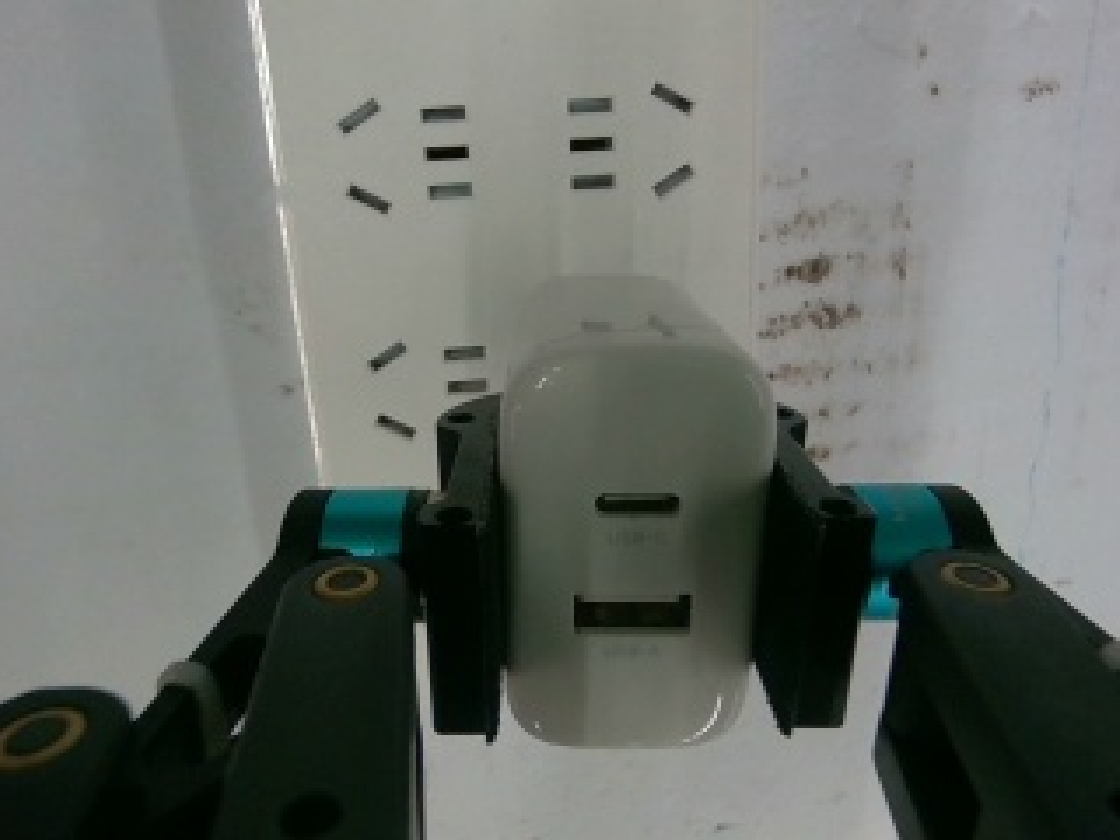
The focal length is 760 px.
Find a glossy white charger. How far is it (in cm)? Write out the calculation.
Position in the image: (638, 540)
Endpoints: (509, 512), (764, 512)
Span in pixels = 764 - 509 = 255 px
Physical span: about 2.9 cm
Distance = focal length * physical span / span in pixels = 760 * 2.9 / 255 = 8.6 cm
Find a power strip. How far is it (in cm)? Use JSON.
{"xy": [512, 211], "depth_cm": 13.5}
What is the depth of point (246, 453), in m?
0.175
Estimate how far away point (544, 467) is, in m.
0.083
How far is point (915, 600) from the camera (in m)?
0.070
